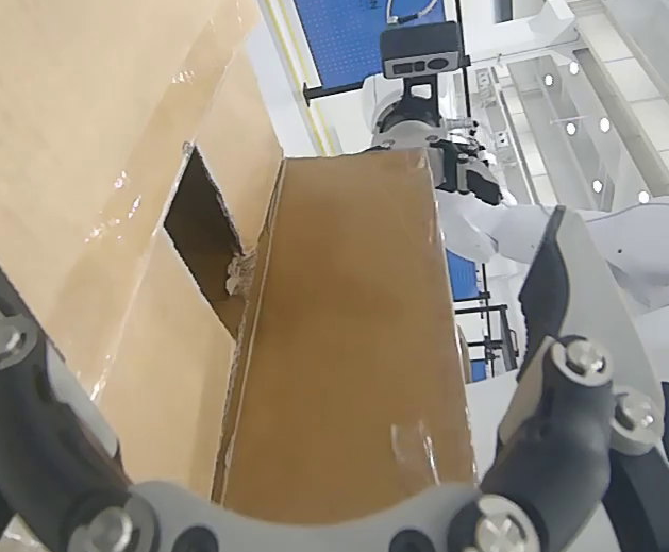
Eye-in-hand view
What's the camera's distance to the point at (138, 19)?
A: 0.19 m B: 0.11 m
A
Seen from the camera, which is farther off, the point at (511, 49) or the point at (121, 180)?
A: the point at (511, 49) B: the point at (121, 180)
A
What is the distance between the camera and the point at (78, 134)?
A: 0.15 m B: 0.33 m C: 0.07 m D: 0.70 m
A
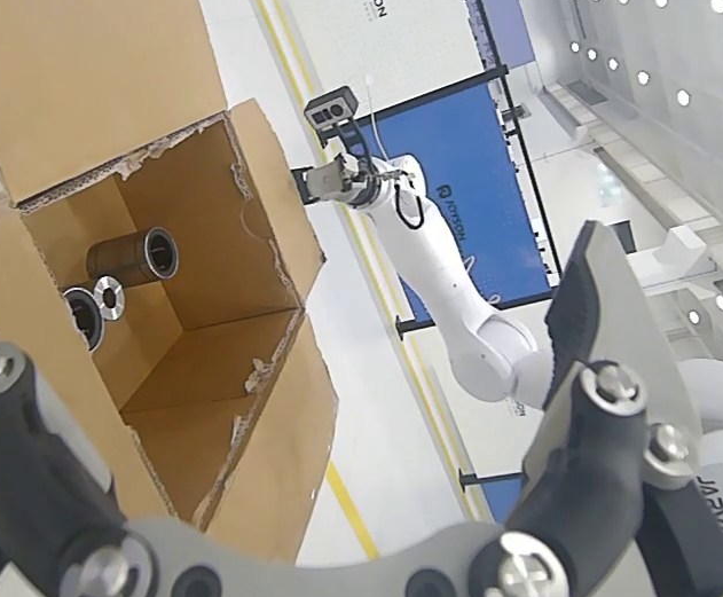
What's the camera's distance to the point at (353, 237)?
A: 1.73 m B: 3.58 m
B
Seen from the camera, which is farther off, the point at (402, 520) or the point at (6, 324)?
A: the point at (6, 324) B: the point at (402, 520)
B
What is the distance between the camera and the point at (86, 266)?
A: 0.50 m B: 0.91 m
A
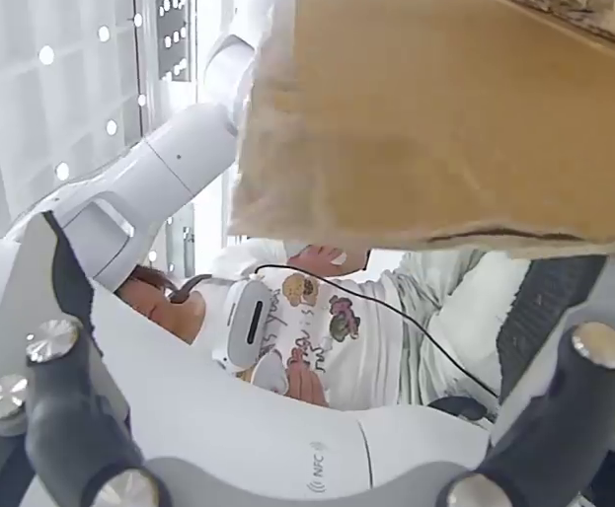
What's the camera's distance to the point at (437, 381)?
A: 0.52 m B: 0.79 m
B
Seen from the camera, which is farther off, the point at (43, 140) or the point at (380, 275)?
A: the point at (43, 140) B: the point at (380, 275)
A
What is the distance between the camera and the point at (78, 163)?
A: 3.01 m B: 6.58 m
B
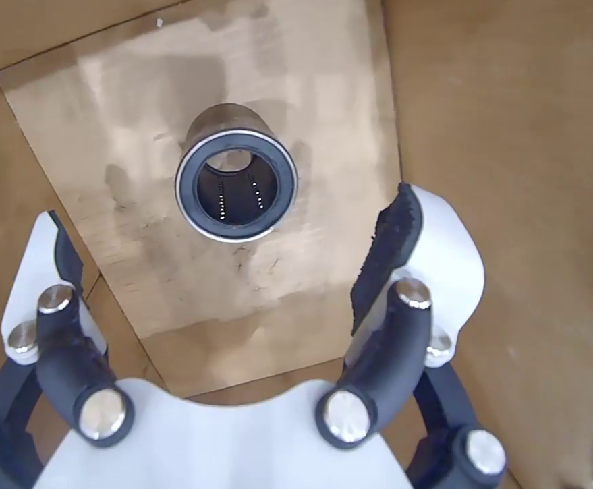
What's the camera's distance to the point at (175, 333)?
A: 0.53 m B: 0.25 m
B
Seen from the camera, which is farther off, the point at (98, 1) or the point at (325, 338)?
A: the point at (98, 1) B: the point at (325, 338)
B
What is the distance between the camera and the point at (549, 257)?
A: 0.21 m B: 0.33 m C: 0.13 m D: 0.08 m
C
